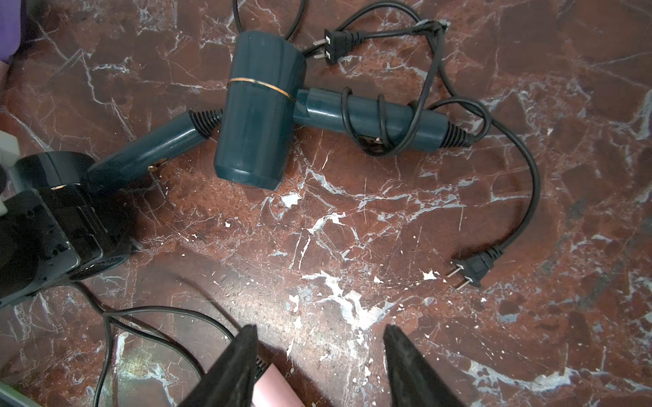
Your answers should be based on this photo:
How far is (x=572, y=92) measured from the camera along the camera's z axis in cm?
20.9

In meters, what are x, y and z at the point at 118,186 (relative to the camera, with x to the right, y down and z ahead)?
(-0.221, -0.019, 0.251)

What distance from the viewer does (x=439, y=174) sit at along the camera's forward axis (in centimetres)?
22.5

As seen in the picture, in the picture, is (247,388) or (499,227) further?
(499,227)

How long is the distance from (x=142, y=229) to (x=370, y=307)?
0.906ft

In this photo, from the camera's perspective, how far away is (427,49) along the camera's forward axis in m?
0.23

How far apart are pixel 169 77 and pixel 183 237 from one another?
180 millimetres

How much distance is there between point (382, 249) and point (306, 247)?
0.258 feet

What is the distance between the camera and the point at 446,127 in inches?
7.53

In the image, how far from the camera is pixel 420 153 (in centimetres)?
22.8

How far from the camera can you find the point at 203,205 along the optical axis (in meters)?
0.26

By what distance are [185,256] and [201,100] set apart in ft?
0.56

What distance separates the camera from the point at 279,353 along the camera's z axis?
0.805 feet

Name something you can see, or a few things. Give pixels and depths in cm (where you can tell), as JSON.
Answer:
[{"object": "plug", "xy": [467, 272], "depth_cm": 20.7}, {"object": "black cord", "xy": [381, 116]}, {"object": "marble table", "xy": [352, 217], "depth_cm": 23.7}, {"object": "dark teal hair dryer", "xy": [257, 105], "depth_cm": 19.1}]

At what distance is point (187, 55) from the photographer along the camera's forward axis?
270 millimetres

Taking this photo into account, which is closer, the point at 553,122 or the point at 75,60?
the point at 553,122

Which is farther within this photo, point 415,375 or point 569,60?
point 569,60

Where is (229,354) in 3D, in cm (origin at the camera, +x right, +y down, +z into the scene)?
(-2.9, 4.6, 7.5)
